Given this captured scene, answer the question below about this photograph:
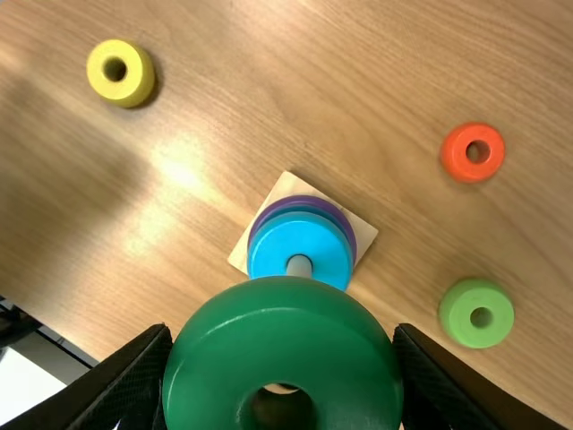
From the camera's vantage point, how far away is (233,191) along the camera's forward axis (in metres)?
0.280

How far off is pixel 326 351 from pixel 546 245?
280mm

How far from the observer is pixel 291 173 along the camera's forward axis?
0.843 ft

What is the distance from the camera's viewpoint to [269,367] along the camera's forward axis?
0.077m

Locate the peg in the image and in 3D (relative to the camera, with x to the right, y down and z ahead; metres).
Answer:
[299, 265], at (0.010, 0.027, 0.192)

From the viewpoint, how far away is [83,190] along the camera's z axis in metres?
0.286

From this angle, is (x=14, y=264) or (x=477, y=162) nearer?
(x=477, y=162)

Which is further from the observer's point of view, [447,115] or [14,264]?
[14,264]

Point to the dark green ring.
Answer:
[282, 336]

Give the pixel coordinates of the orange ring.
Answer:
(474,152)

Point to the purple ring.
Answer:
[336,213]

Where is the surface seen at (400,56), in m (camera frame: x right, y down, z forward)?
(0.091, -0.121, 0.261)

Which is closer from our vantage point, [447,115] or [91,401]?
[91,401]

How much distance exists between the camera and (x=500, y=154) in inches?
9.69

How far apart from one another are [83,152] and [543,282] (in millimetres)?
387

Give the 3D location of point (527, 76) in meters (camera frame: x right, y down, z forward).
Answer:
(0.185, -0.105, 0.257)

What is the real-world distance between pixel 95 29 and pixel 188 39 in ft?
0.247

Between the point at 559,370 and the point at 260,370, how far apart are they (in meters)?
0.325

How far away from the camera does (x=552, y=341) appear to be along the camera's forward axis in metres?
0.281

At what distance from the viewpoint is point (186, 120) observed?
0.275 meters

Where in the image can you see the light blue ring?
[299, 237]

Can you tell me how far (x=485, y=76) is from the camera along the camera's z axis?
0.259 meters
